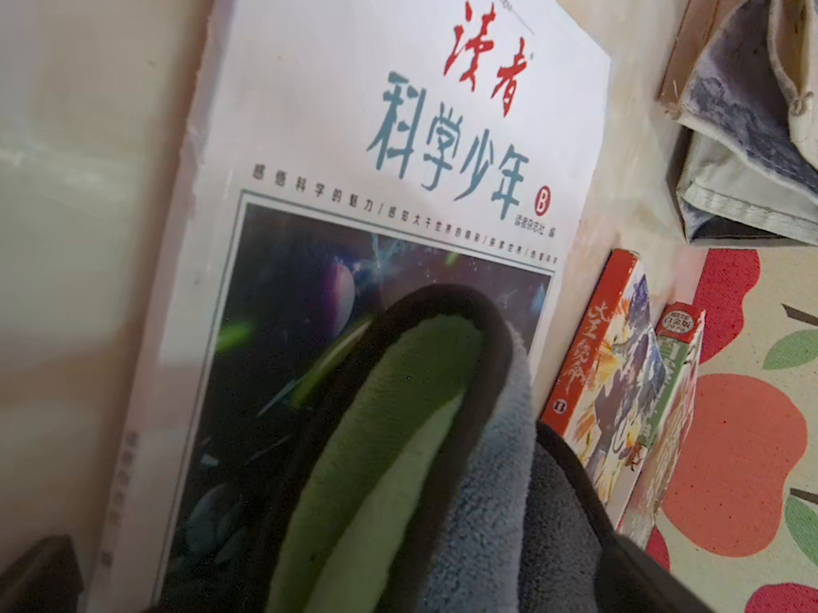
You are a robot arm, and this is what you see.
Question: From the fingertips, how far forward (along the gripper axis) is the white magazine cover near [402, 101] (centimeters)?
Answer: 8.1 centimeters.

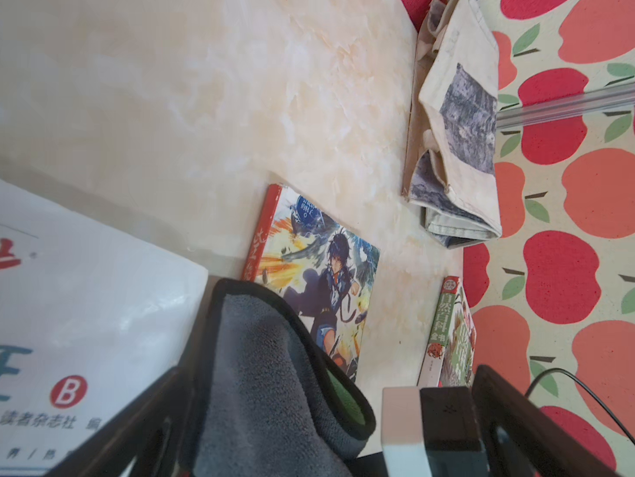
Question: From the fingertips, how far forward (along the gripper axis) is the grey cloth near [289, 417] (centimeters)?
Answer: 3.2 centimeters.

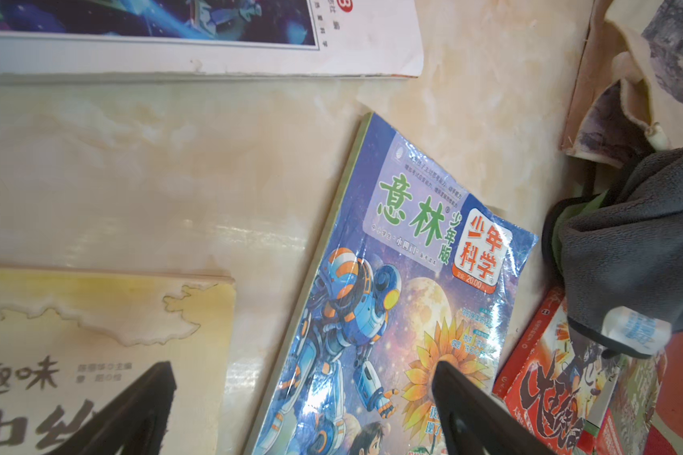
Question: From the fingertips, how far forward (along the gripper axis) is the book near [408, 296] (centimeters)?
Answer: 8.0 centimeters.

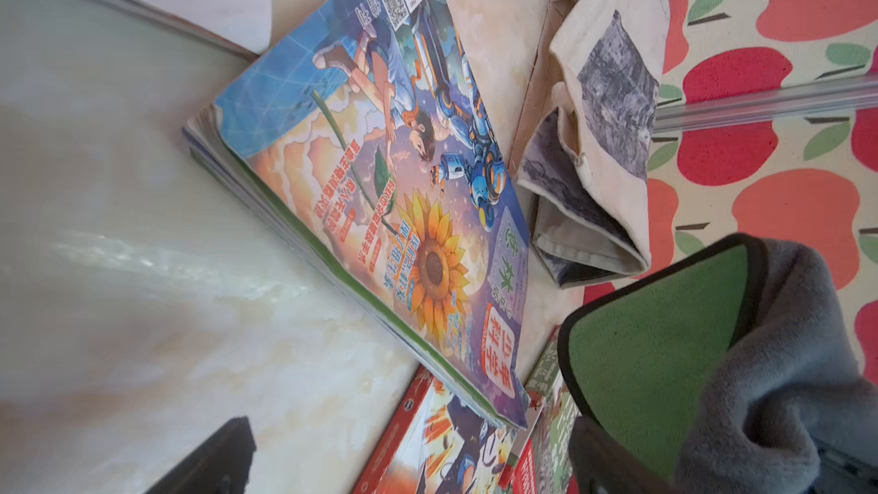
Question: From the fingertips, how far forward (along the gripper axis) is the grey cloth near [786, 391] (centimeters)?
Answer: 5.9 centimeters.

